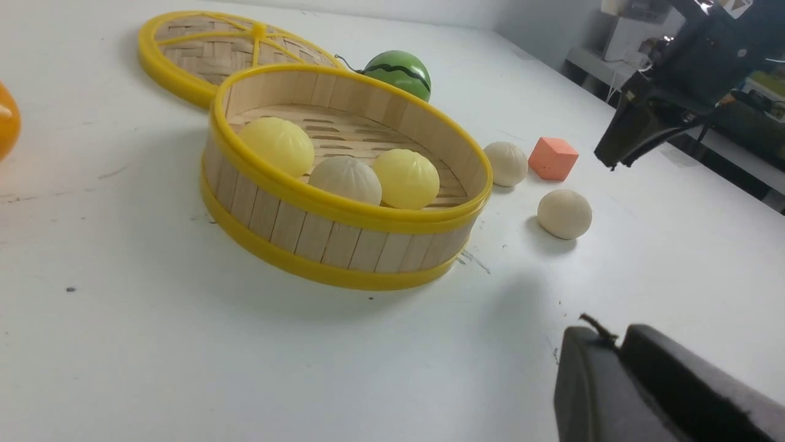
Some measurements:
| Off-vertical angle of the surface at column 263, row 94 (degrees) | 9 |
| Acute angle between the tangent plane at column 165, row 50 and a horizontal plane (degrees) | 14 |
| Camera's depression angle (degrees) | 33 |
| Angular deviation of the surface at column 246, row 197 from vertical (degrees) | 3 |
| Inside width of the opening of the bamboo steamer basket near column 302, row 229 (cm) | 21.3 |
